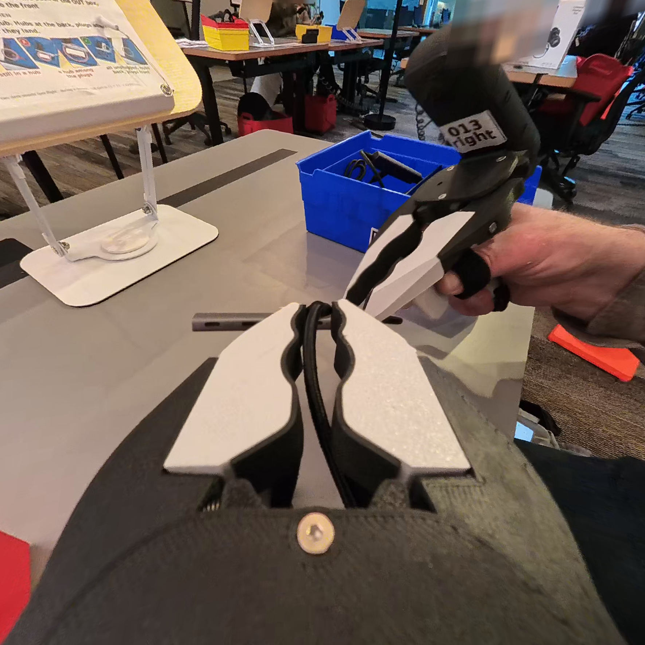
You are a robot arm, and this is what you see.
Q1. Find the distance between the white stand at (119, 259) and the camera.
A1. I'd say 40.1 cm.

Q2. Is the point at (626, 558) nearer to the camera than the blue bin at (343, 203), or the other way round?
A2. The point at (626, 558).

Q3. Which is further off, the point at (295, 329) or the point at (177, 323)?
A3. The point at (177, 323) is farther.

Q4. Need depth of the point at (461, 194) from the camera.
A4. I'd say 20.5 cm.

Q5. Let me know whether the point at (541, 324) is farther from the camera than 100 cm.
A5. yes

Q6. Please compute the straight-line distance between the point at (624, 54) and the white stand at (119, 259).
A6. Roughly 318.6 cm in a straight line.

